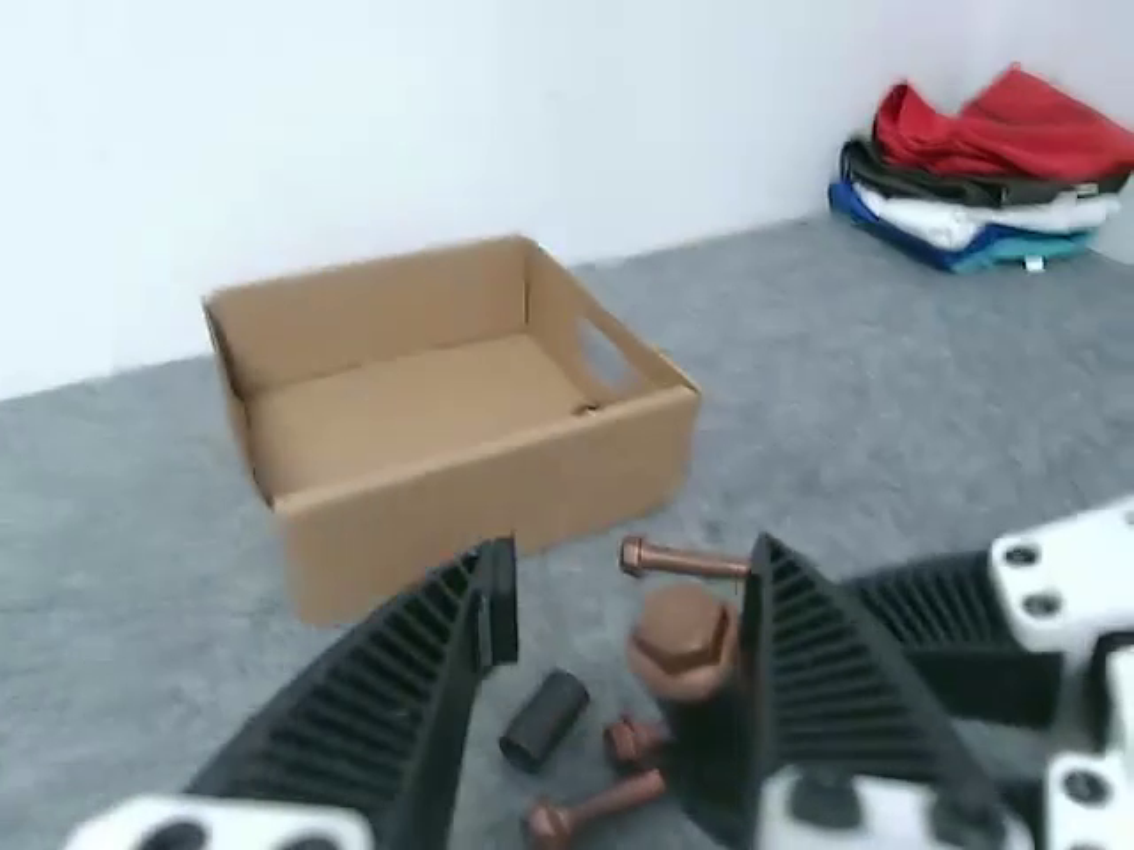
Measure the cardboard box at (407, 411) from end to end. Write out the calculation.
Physical size ≈ 20.6 cm
Opposite edges: (248, 468), (629, 333)
Apparent size = √((629 - 248)² + (468 - 333)²) = 404 px
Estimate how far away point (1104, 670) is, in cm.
11.6
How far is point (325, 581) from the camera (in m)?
0.318
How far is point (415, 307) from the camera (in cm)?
47.8
